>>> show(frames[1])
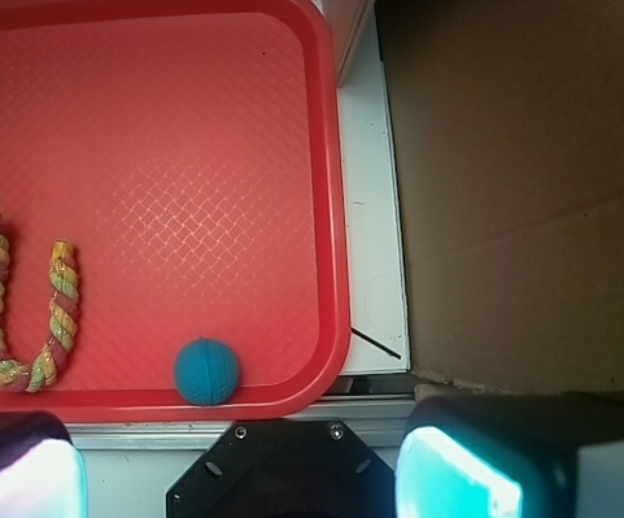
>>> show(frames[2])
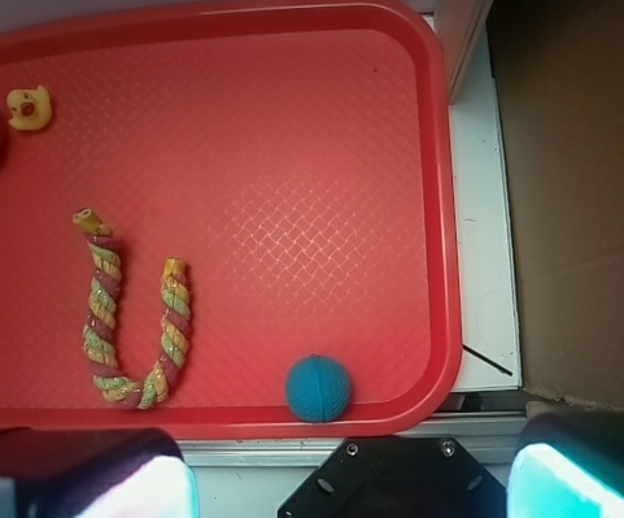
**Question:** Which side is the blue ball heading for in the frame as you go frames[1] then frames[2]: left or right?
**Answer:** Right.

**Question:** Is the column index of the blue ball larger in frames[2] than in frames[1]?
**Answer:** Yes.

